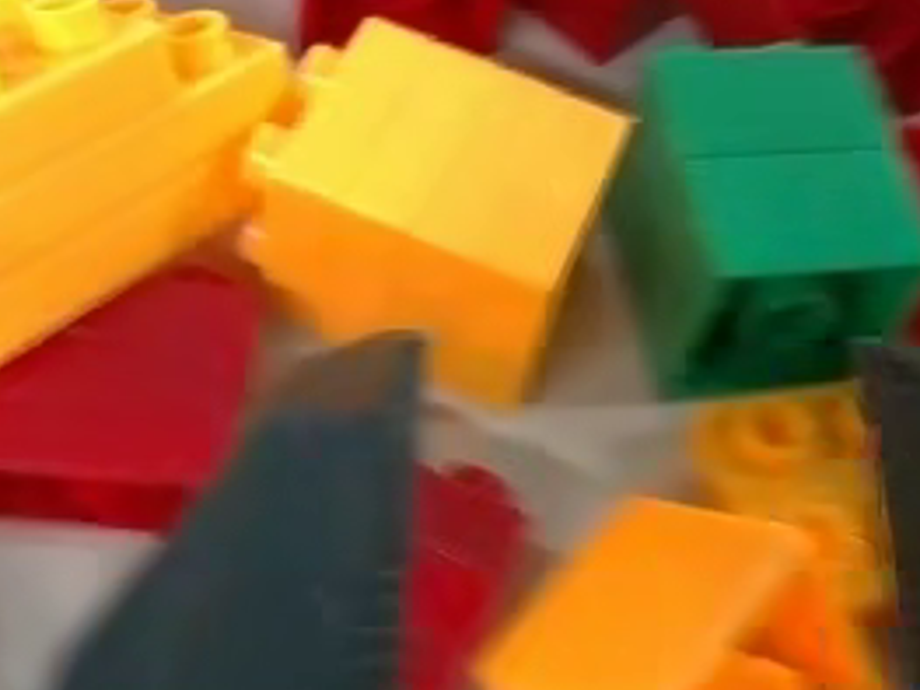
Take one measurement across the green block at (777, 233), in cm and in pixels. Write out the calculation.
True span: about 4.6 cm
Endpoints: (725, 50), (820, 380)
Span in the image = sqrt((820 - 725)^2 + (380 - 50)^2) = 343 px
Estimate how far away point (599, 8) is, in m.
0.210
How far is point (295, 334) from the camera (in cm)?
18.2
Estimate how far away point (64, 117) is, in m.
0.155
